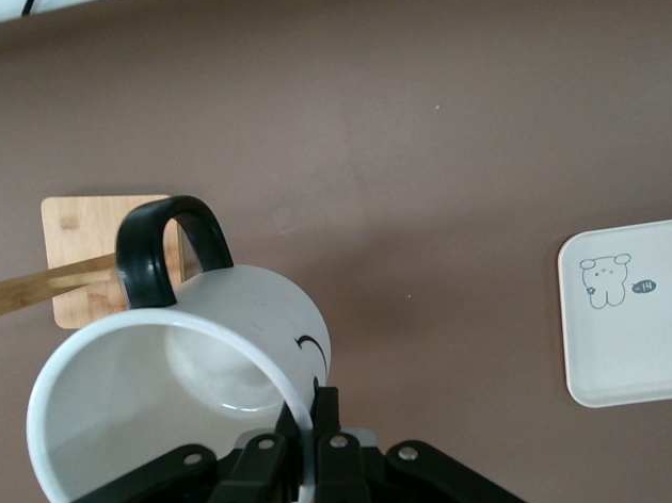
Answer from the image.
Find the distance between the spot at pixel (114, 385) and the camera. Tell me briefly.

16.5 centimeters.

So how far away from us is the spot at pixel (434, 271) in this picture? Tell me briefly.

48.9 centimeters.

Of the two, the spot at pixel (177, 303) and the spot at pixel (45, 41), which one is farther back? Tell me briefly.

It's the spot at pixel (45, 41).

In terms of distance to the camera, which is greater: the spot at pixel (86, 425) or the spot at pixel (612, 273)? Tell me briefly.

The spot at pixel (612, 273) is further away.

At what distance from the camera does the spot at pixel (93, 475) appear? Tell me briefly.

Estimated at 15.3 centimeters.

